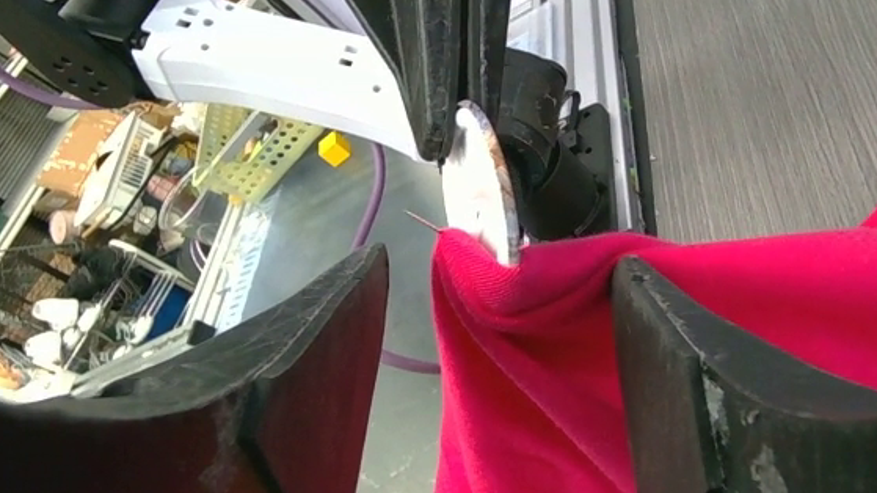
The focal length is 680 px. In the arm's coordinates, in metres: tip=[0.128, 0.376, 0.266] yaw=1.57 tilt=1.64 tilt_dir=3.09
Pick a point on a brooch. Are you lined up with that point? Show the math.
Brooch: pixel (485, 189)
Going straight down, the gripper lands at: (495, 267)
Offset right in the image ≈ 0.012 m
Offset up in the image ≈ 0.001 m
Image right, in the arm's axes = (cos(yaw), sin(yaw)) = (cos(1.57), sin(1.57)) = (0.001, 1.000)
Image up, in the arm's axes = (-sin(yaw), cos(yaw)) = (-1.000, 0.001)
Move = offset right × image right + offset up × image up = 0.012 × (0.001, 1.000) + 0.001 × (-1.000, 0.001) = (-0.001, 0.012) m
Goal = tip + move = (0.128, 0.376) + (-0.001, 0.012) = (0.127, 0.388) m
Distance to move = √((-0.001)² + 0.012²) = 0.012 m
Lined up (within 0.02 m)? 0.012 < 0.02, so yes
